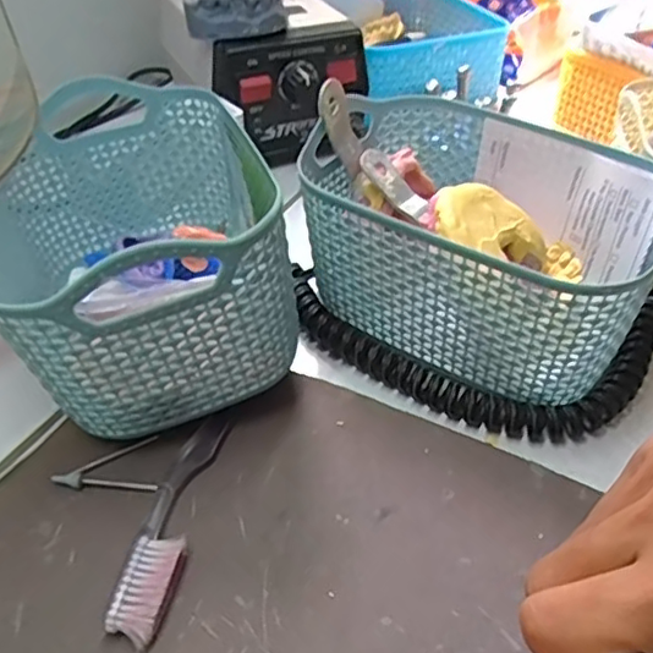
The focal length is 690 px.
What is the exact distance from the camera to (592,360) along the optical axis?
0.928 feet

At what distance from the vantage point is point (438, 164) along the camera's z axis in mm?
392

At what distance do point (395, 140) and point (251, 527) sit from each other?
8.92 inches

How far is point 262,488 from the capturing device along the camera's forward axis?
0.927 feet

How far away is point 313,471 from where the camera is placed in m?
0.289

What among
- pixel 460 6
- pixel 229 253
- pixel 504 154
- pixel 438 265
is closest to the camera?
pixel 229 253

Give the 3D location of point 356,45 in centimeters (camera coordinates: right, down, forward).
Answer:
(2.0, -18.0, 45.9)

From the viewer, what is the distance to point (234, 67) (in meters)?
0.435

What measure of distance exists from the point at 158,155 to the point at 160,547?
0.218 metres

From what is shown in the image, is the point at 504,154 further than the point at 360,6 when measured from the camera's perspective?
No

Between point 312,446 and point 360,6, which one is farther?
point 360,6

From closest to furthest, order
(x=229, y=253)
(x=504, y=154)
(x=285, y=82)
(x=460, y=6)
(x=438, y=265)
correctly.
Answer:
(x=229, y=253) → (x=438, y=265) → (x=504, y=154) → (x=285, y=82) → (x=460, y=6)

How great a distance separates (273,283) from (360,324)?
8.2cm

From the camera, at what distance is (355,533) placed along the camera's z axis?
0.868ft

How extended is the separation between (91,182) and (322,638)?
26.5cm

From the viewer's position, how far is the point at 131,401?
0.897 ft

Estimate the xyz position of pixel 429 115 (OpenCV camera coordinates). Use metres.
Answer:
(0.056, -0.114, 0.379)

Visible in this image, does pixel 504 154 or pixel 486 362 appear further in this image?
pixel 504 154

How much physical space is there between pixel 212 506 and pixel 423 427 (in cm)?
9.8

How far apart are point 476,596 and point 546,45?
0.512 metres

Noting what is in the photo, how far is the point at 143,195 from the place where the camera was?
1.287ft

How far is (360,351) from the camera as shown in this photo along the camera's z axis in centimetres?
33.0

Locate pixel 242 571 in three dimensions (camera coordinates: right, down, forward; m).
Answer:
(-0.031, 0.092, 0.254)
